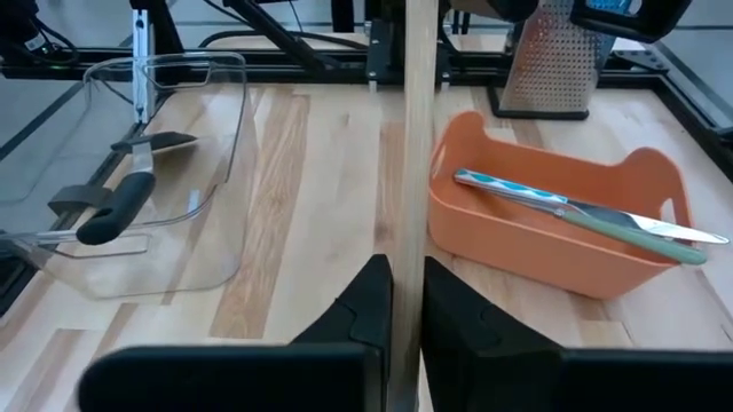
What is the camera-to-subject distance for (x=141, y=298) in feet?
1.092

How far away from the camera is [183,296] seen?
33.4 cm

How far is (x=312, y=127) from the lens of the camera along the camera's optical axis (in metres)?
0.500

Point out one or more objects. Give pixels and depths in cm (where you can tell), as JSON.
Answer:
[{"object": "wooden handle", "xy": [407, 269], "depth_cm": 8.8}, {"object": "orange bin", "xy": [550, 230]}]

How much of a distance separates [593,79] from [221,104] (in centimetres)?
50.6

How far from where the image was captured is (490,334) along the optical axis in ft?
0.204

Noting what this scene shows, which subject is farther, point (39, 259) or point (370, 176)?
point (370, 176)

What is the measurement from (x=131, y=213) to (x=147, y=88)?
35.7 centimetres

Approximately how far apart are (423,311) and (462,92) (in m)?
0.525

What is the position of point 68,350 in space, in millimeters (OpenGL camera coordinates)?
(-243, -116, -301)

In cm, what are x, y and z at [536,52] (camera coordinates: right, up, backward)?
(20.7, 19.1, -45.4)

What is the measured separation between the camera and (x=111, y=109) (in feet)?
1.721

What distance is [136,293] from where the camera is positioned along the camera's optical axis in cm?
33.1

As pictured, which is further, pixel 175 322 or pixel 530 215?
pixel 530 215

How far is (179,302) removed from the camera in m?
0.330

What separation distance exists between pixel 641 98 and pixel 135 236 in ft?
2.136

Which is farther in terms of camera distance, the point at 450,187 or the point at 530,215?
the point at 450,187

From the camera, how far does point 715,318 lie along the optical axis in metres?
0.314
